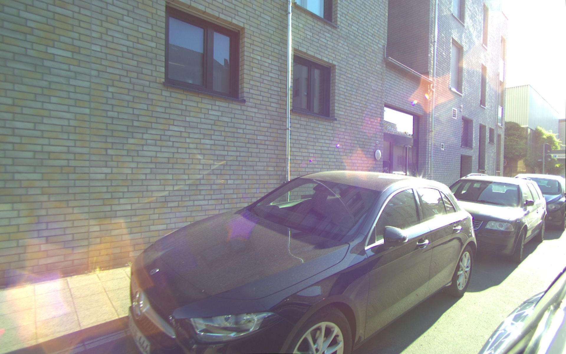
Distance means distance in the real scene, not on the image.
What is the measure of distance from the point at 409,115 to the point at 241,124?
9799 mm

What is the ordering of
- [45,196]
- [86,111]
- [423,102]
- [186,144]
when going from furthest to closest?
[423,102], [186,144], [86,111], [45,196]

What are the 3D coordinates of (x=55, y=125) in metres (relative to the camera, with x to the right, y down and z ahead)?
(-2.69, -0.55, 3.51)

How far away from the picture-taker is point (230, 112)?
5067mm

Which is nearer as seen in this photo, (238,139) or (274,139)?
(238,139)

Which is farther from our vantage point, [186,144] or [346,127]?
[346,127]

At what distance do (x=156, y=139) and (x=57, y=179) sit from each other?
1273 mm

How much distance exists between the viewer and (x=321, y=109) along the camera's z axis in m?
7.24

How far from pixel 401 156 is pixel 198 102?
10566mm

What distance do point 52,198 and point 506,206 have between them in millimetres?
7269

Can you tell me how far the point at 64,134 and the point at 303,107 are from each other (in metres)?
4.45

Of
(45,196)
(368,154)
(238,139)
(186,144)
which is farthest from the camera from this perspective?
(368,154)

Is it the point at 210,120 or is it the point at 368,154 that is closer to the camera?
the point at 210,120

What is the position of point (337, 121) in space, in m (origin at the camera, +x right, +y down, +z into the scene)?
(1.40, -1.20, 7.02)

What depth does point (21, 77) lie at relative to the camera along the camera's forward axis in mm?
3278

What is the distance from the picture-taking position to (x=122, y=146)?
3990mm

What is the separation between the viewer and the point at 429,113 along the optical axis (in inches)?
406

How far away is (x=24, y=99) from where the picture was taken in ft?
10.9

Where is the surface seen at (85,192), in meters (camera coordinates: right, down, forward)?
(-2.46, 0.23, 3.71)

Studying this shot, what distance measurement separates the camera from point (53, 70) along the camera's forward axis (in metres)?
3.47

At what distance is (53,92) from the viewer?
3476 millimetres

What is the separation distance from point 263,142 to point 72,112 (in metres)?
3.02

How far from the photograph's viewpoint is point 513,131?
996 inches
